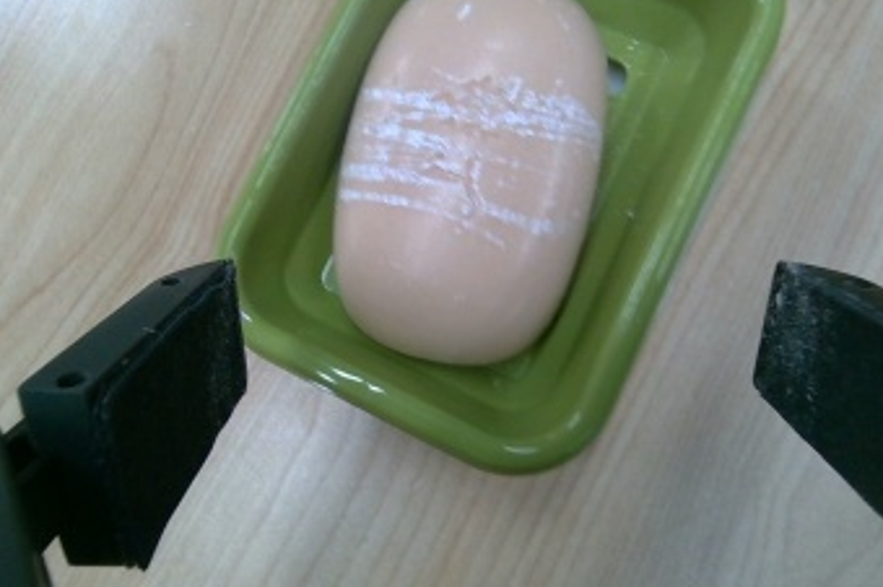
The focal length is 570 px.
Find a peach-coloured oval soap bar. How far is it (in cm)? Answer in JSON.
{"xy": [473, 138], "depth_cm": 12.1}
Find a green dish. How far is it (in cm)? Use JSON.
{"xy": [686, 19], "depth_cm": 14.7}
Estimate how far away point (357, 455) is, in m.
0.15
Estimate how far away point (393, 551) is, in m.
0.15
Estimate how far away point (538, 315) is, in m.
0.12
